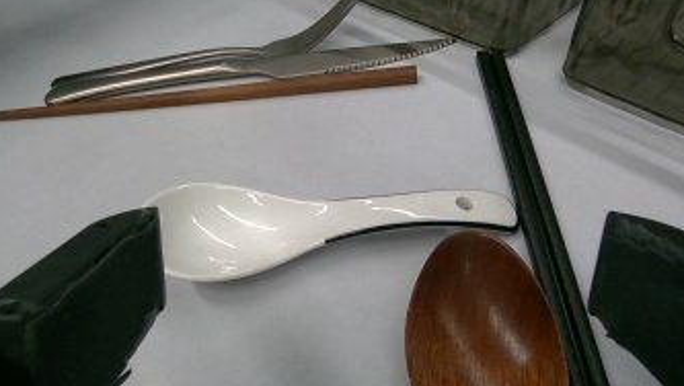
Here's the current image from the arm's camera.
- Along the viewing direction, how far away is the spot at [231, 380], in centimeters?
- Around 13.6 centimeters.
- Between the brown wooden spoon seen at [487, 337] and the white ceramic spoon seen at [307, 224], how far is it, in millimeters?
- Straight line: 68 millimeters.
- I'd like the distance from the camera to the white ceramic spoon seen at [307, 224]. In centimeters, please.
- Its depth is about 15.7 centimeters.
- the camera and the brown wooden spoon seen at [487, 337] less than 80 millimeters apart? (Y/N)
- N
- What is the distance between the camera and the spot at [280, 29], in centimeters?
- Somewhere near 27.6 centimeters.
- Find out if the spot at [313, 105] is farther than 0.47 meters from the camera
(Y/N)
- N
